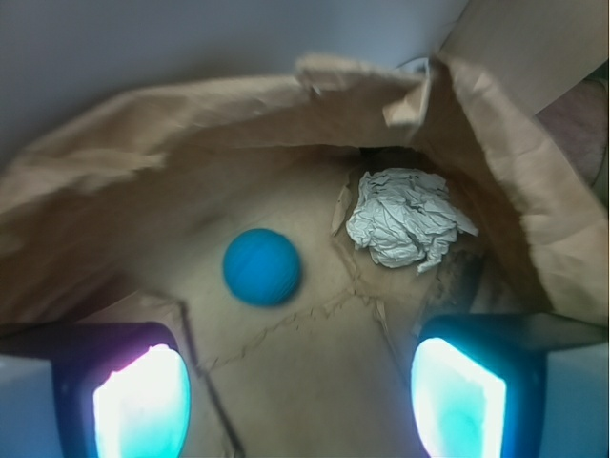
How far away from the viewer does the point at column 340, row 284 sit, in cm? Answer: 18.6cm
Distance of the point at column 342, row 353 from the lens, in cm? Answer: 17.9cm
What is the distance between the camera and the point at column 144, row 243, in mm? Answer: 179mm
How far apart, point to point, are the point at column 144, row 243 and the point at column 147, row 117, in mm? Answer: 96mm
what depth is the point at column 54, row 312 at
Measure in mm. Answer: 171mm
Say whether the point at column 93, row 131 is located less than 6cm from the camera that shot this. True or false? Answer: false
